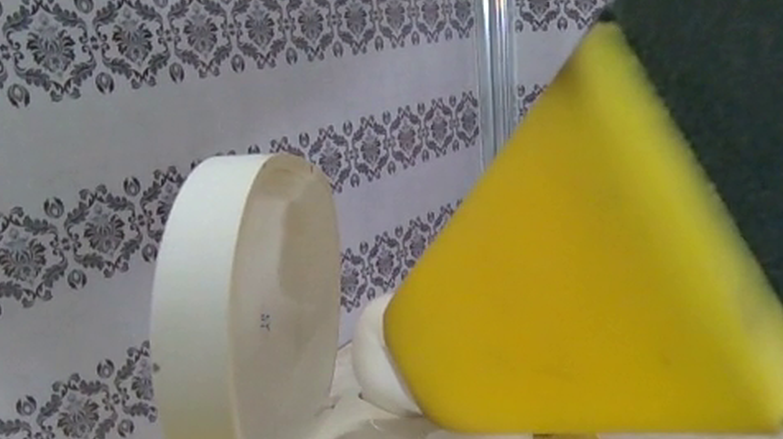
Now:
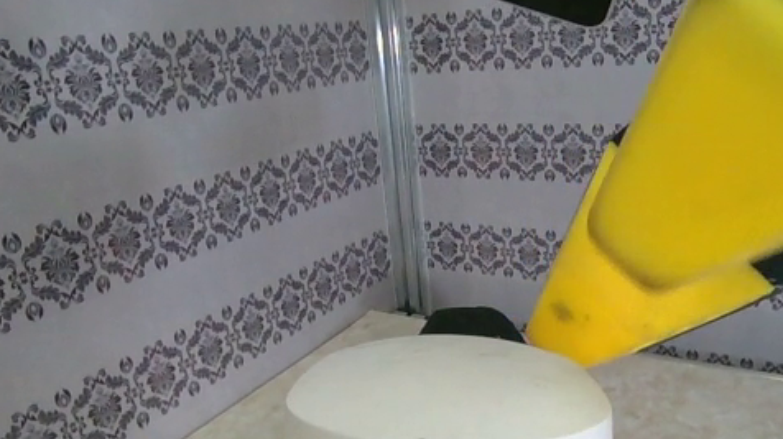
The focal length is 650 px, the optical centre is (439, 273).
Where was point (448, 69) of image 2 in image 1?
[555, 27]
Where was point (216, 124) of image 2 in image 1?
[321, 78]
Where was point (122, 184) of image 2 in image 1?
[232, 134]
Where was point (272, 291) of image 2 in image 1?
[368, 247]
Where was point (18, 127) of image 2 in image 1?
[141, 74]
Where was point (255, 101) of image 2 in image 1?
[360, 56]
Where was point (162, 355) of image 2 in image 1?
hidden
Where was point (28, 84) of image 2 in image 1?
[151, 33]
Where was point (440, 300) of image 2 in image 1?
hidden
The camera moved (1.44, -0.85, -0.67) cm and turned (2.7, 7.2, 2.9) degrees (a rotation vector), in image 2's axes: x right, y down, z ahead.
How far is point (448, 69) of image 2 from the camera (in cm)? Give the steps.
In image 1: (555, 27)
Lens distortion: small
Corrected for the turn = (555, 27) rotated by (-2.7, -7.2, -2.9) degrees = (460, 61)
Parallax in x = 460 - 448 = 12 px
Pixels from centre = 460 - 439 = 21 px
Depth = (focal length · move right - pixels from centre · move ahead) / parallax = (650 · 1.44 - 21 · (-0.67)) / 12 = (936 - (-14.07)) / 12 = 950.07 / 12 = 79.2 cm
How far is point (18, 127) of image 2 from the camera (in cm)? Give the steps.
In image 1: (141, 74)
Lens distortion: small
Corrected for the turn = (141, 74) rotated by (-2.7, -7.2, -2.9) degrees = (31, 113)
Parallax in y = 113 - 127 = -14 px
Pixels from centre = 113 - 273 = -160 px
Depth = (focal length · move down - pixels from centre · move ahead) / parallax = (650 · (-0.85) - (-160) · (-0.67)) / (-14) = (-552.5 - 107.2) / (-14) = -659.7 / (-14) = 47.1 cm
